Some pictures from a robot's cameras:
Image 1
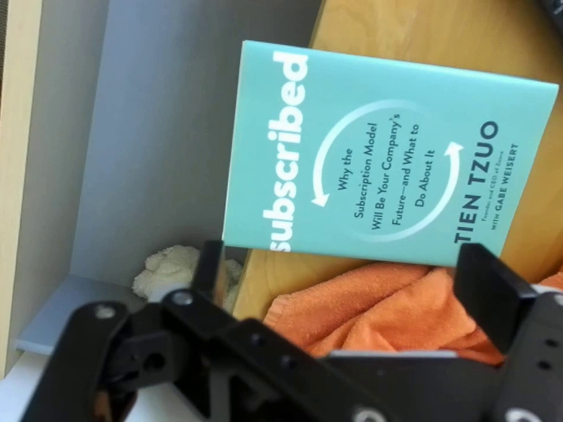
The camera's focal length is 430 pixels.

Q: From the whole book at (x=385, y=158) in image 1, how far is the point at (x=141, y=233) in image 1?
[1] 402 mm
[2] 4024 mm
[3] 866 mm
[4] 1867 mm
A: [1]
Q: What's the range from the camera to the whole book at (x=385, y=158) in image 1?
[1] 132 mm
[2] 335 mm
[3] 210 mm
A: [2]
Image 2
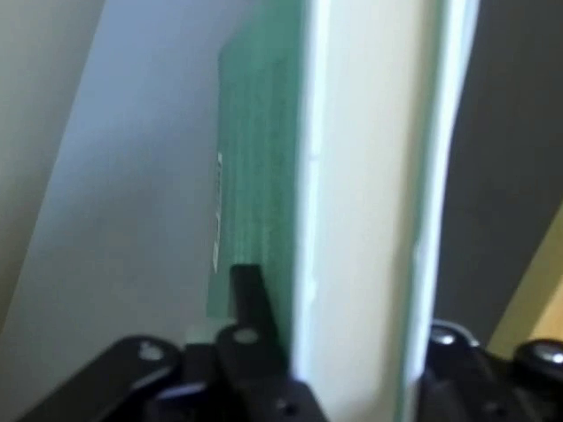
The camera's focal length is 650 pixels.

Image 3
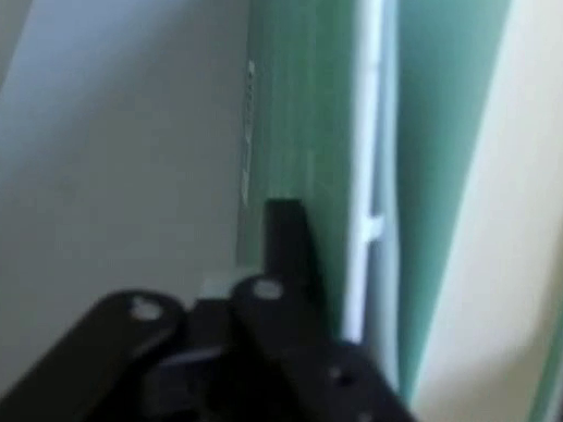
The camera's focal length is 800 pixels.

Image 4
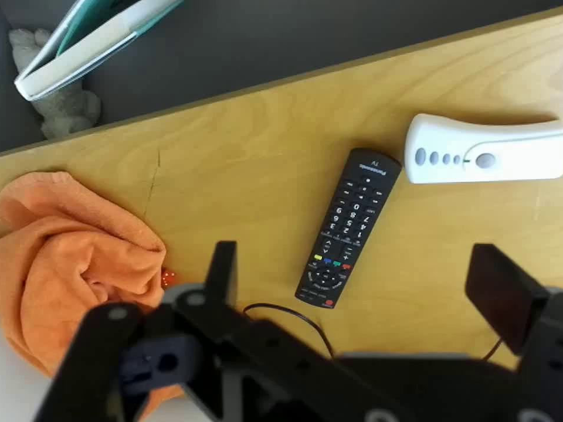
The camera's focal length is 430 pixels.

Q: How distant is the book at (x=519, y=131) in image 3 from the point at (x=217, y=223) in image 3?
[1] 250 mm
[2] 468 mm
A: [1]
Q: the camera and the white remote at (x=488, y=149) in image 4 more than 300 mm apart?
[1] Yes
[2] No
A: [1]
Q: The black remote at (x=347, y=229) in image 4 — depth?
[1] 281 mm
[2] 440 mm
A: [2]
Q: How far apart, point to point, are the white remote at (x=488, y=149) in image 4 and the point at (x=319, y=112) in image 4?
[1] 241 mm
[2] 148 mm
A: [2]
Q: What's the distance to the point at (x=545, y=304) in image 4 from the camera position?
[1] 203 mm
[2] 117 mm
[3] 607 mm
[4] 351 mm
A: [2]
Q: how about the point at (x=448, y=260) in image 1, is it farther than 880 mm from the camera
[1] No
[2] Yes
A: [1]
